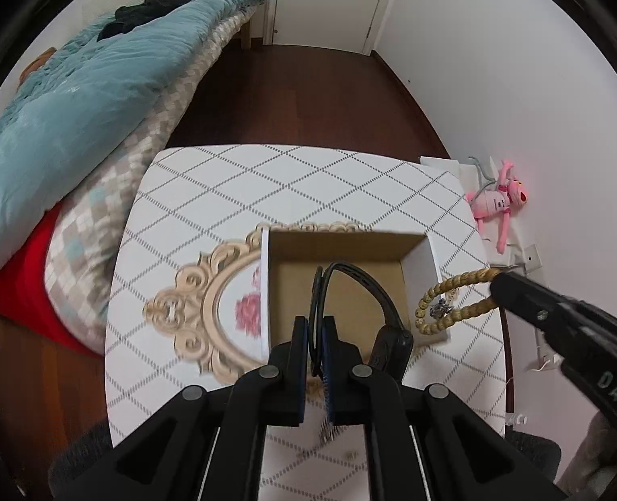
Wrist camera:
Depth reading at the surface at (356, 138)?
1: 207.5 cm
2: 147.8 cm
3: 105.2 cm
3
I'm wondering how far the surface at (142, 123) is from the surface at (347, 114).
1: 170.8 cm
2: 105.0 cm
2
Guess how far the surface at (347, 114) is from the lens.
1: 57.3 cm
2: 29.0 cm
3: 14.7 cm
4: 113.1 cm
4
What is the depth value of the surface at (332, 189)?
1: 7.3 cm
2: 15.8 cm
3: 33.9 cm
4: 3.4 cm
3
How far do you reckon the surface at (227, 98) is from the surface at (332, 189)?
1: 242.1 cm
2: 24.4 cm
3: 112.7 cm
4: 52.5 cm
3
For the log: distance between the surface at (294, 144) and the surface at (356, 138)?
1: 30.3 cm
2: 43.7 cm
1
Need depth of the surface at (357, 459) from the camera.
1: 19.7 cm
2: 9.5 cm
1
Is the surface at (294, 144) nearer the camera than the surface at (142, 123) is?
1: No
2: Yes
1
